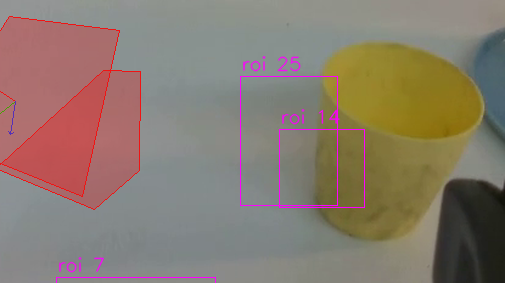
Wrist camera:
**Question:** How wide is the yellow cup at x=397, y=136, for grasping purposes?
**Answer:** 7.1 centimetres

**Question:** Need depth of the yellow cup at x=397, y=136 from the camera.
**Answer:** 33.7 centimetres

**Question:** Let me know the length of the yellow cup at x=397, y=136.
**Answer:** 10.3 centimetres

